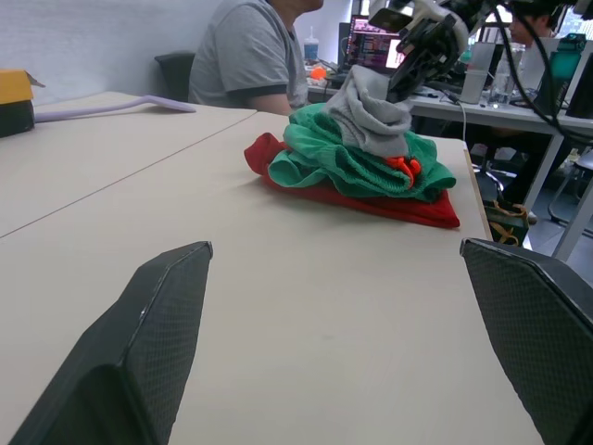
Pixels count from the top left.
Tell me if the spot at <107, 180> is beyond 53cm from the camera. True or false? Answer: false
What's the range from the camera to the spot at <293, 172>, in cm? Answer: 38.4cm
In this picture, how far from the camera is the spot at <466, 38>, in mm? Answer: 366mm
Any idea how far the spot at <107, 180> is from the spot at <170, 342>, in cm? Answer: 40.2cm
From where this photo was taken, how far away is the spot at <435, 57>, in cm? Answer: 37.4cm
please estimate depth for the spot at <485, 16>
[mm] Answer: 391mm
